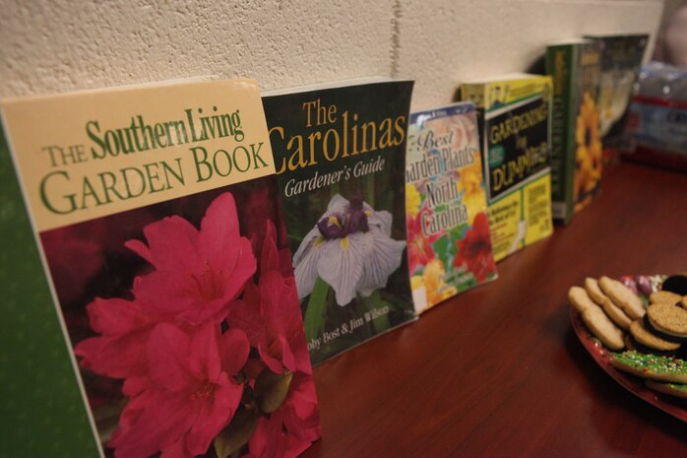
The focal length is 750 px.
in the picture how much farther away the yellow book cover located at (516, 157) is than the the carolinas gardener's guide book located at (345, 206)
Give it in m. Tell me briefly.
0.223 meters behind.
So how far away from us is the sandwich cookie located at (650, 341) in this picture? Give it in m. Tell me briefly.
I'd estimate 0.729 meters.
Not the pixel distance, the real one: how far is the yellow book cover located at (516, 157) from the spot at pixel (520, 255)? Give it in m. Tell me briefly.
Roughly 0.130 meters in a straight line.
Please determine how far apart the the carolinas gardener's guide book located at (345, 206) and the sandwich cookie located at (650, 341) are. Give it in m. Tell me briefly.
Approximately 0.326 meters.
What distance separates the spot at pixel (240, 278) from the camera? Give it in m. Tell me briefly.
Maybe 0.623 meters.
Determine whether the spot at pixel (520, 255) is positioned farther from the camera than the spot at pixel (339, 222).
yes
Taking depth into account, what's the distance between the spot at pixel (339, 222) and the spot at pixel (110, 257)? Give it in m. Tell me briefly.
Roughly 0.249 meters.
